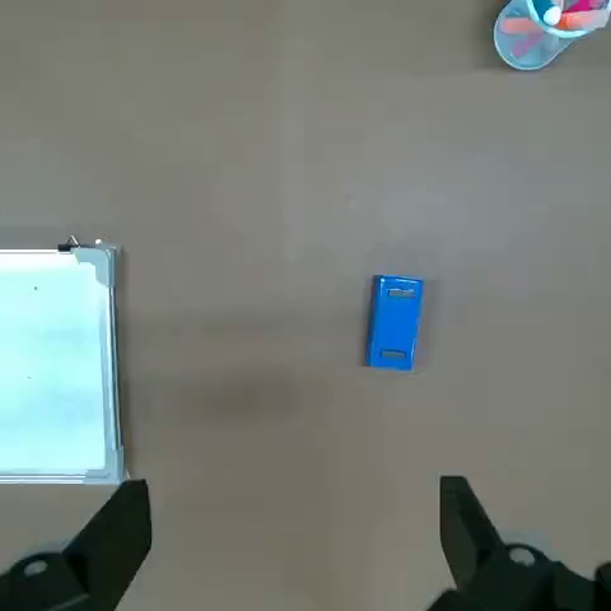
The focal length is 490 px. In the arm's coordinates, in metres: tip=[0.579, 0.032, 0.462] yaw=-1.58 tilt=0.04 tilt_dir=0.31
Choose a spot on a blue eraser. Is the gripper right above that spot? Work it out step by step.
Blue eraser: at (396, 293)
Going straight down, the gripper lands at: (325, 322)
Offset right in the image ≈ 0.083 m
Offset up in the image ≈ 0.037 m
Image right, in the arm's axes = (cos(yaw), sin(yaw)) = (cos(-1.58), sin(-1.58)) = (-0.009, -1.000)
Image up, in the arm's axes = (-sin(yaw), cos(yaw)) = (1.000, -0.009)
Move = offset right × image right + offset up × image up = 0.083 × (-0.009, -1.000) + 0.037 × (1.000, -0.009) = (0.036, -0.083) m
Goal = tip + move = (0.579, 0.032) + (0.036, -0.083) = (0.615, -0.051) m
Length of the move = √(0.036² + (-0.083)²) = 0.090 m
Lined up (within 0.02 m)? 0.090 ≥ 0.02, so no
